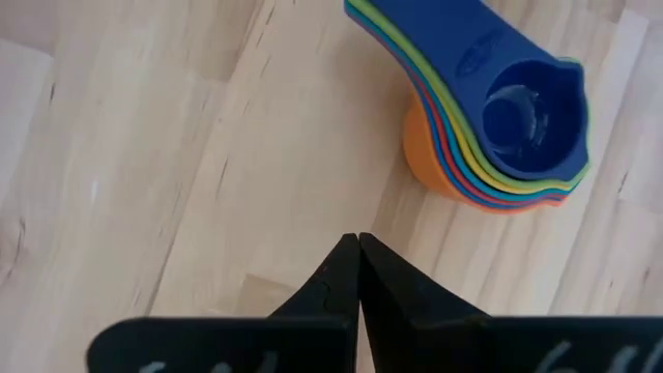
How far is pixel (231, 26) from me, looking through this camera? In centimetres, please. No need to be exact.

20

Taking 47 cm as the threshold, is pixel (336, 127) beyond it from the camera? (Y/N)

N

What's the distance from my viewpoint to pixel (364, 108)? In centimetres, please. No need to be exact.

21

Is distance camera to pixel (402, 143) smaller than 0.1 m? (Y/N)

N

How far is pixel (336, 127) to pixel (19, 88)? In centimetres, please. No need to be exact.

18

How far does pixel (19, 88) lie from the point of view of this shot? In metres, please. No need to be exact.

0.18

